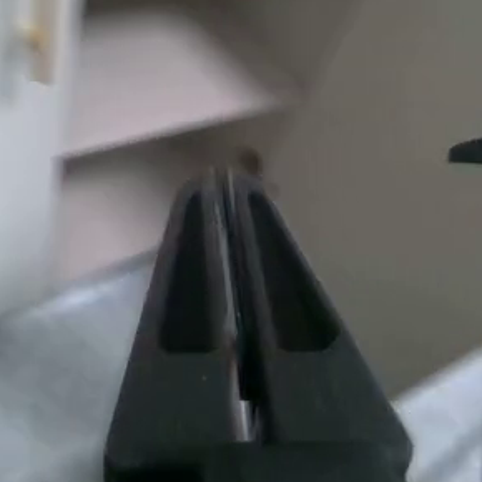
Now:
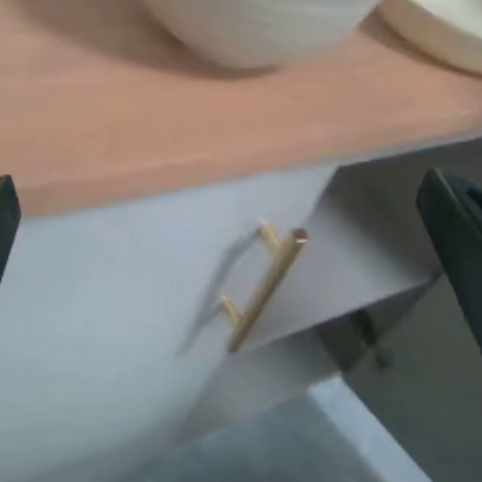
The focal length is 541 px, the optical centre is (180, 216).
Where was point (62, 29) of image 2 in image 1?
out of view
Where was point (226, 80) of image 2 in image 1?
out of view
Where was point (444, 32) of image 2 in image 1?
out of view
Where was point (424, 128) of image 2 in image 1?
out of view
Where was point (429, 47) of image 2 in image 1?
out of view
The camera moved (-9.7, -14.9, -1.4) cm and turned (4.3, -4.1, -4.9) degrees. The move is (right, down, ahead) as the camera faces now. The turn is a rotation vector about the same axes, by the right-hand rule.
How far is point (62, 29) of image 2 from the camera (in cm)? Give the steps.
Match in image 1: out of view, so can't triangulate
Depth: about 24.2 cm
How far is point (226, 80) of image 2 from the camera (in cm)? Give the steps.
Match in image 1: out of view, so can't triangulate
Depth: about 24.7 cm
